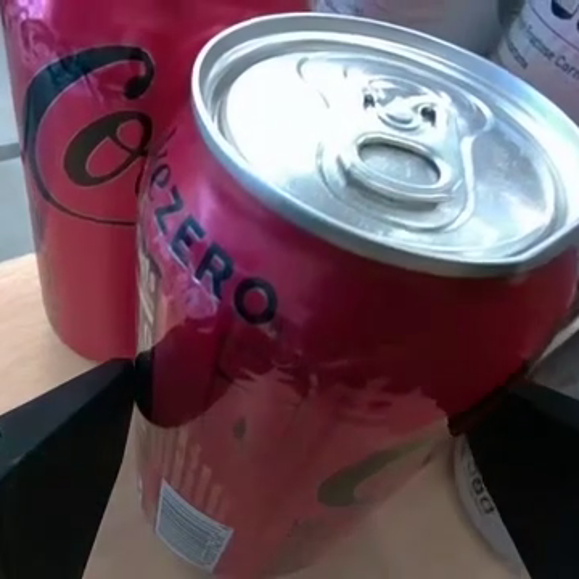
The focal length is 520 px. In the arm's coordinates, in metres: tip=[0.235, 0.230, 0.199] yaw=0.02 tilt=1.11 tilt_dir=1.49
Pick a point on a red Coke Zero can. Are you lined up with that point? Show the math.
Red Coke Zero can: pixel (348, 336)
Spot straight below the gripper: (302, 385)
Error right in the image: about -0.007 m (measured in the arm's xy plane; from this camera angle, the point appears right of the landing spot)
Error up in the image: about -0.021 m (measured in the arm's xy plane; from this camera angle, the point appears above the landing spot)
Image right, in the arm's axes = (cos(yaw), sin(yaw)) = (cos(0.02), sin(0.02)) = (1.000, 0.020)
Image up, in the arm's axes = (-sin(yaw), cos(yaw)) = (-0.020, 1.000)
Move = error right * image right + error up * image up = -0.007 * (1.000, 0.020) + (-0.021) * (-0.020, 1.000) = (-0.007, -0.021) m
New position = tip + move = (0.235, 0.230) + (-0.007, -0.021) = (0.228, 0.209) m
Length of the move = sqrt((-0.007)^2 + (-0.021)^2) = 0.022 m
Lined up (within 0.02 m)? 0.022 >= 0.02, so no
